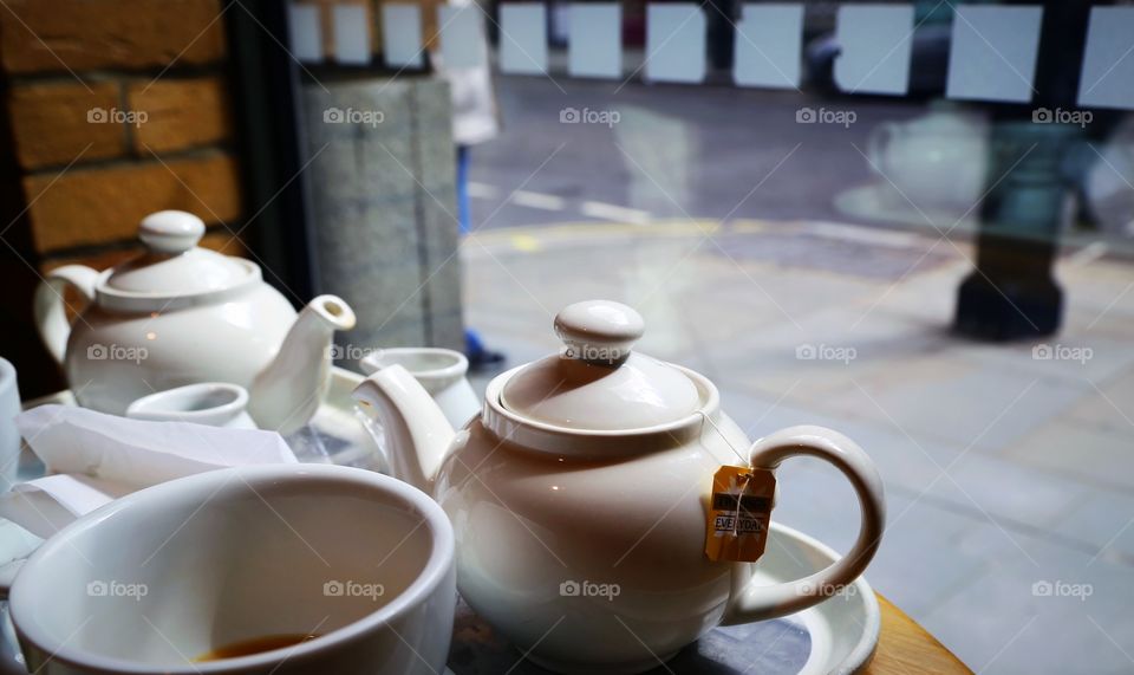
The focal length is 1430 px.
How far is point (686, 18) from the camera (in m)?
0.971
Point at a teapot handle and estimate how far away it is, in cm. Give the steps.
Position in the image: (841, 568)
Edges: (775, 617), (846, 437)
Size in pixels = sqrt((846 - 775)^2 + (617 - 437)^2) = 193 px
Physical size ≈ 7.4 cm
Distance = focal length * physical size / size in pixels = 1430 * 7.4 / 193 = 54.8 cm
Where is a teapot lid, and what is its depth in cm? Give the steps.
Position in the image: (600, 376)
Edges: (517, 371), (695, 385)
Size in pixels = sqrt((695 - 517)^2 + (385 - 371)^2) = 179 px
Physical size ≈ 7.0 cm
Distance = focal length * physical size / size in pixels = 1430 * 7.0 / 179 = 55.9 cm
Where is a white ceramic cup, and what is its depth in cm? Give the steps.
Position in the image: (196, 406)
Edges: (126, 408), (247, 406)
Size in pixels = sqrt((247 - 126)^2 + (408 - 406)^2) = 121 px
Physical size ≈ 5.8 cm
Distance = focal length * physical size / size in pixels = 1430 * 5.8 / 121 = 68.5 cm
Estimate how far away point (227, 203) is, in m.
1.025
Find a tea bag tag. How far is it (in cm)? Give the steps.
Position in the image: (740, 513)
Edges: (729, 560), (749, 467)
Size in pixels = sqrt((749 - 729)^2 + (560 - 467)^2) = 95 px
Physical size ≈ 3.7 cm
Distance = focal length * physical size / size in pixels = 1430 * 3.7 / 95 = 55.7 cm
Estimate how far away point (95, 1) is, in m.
0.896
